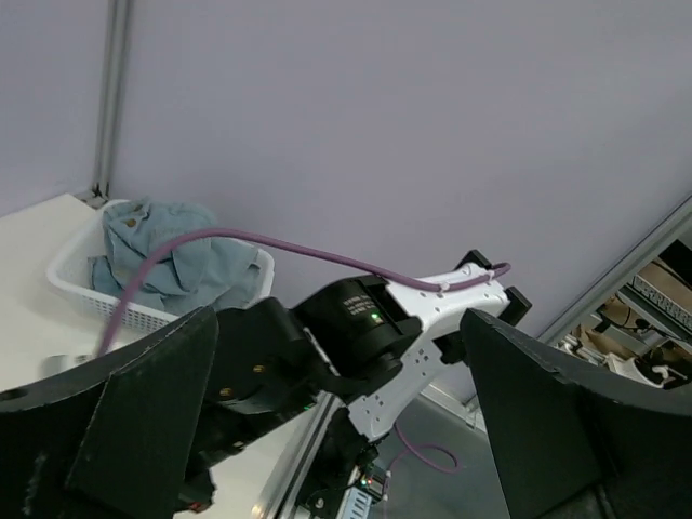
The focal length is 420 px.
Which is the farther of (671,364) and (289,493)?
(671,364)

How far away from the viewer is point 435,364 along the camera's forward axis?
0.52 m

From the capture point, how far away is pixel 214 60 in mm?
788

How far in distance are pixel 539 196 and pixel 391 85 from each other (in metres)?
0.31

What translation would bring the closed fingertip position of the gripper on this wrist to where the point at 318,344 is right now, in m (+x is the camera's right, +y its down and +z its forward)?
(-0.019, 0.038, 0.152)

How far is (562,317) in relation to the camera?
2.641 feet

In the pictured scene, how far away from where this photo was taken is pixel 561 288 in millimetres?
784

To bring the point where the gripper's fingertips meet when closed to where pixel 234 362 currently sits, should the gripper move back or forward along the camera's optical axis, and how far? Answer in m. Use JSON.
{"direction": "forward", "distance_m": 0.077}

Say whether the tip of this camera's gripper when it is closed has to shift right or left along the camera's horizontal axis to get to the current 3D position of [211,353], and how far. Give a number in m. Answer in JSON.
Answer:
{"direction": "left", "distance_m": 0.043}

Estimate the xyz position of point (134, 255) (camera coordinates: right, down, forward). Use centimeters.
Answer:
(-37.2, -1.4, 73.3)

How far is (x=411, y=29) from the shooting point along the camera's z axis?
66.2 centimetres

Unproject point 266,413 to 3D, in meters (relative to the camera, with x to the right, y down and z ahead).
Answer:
(-0.055, 0.102, 0.285)

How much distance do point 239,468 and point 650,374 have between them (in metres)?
1.28

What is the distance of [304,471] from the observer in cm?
69.3

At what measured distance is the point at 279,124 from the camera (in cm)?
80.9

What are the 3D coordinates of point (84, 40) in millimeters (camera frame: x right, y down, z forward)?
(-485, -412, 770)

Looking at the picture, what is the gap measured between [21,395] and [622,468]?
100 mm

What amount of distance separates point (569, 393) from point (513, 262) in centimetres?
75.9

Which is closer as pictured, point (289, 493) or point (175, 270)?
point (289, 493)

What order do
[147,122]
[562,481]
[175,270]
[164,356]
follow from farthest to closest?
[147,122], [175,270], [164,356], [562,481]

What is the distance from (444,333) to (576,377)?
34.1cm

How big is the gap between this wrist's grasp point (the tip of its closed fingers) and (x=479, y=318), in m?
0.05

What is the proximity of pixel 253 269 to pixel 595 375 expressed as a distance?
81.5 centimetres

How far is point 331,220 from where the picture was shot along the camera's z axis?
87.1 cm

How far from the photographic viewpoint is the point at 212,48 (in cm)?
77.9

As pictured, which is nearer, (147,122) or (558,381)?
(558,381)

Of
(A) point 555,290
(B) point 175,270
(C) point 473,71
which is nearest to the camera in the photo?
(C) point 473,71
